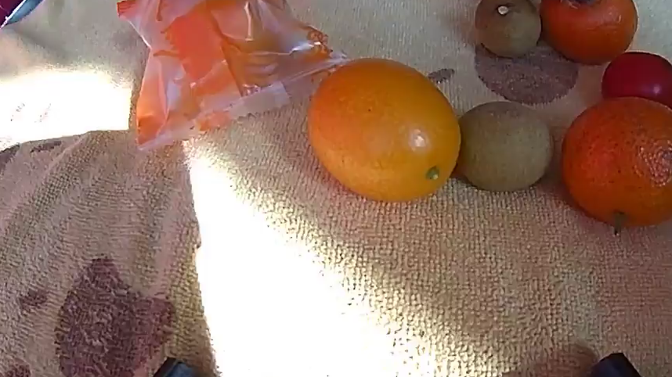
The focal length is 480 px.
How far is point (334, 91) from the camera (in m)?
0.12
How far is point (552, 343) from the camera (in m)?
0.11
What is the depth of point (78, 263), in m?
0.12
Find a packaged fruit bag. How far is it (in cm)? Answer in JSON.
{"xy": [231, 52], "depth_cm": 13.2}
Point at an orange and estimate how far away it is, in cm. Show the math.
Pixel: (383, 130)
Edge pixels: (313, 95), (455, 166)
Size in the image = √((455 - 313)² + (166 - 95)²) = 159 px
Real size ≈ 4.3 cm
Distance = focal length · real size / size in the image = 480 · 4.3 / 159 = 13.0 cm
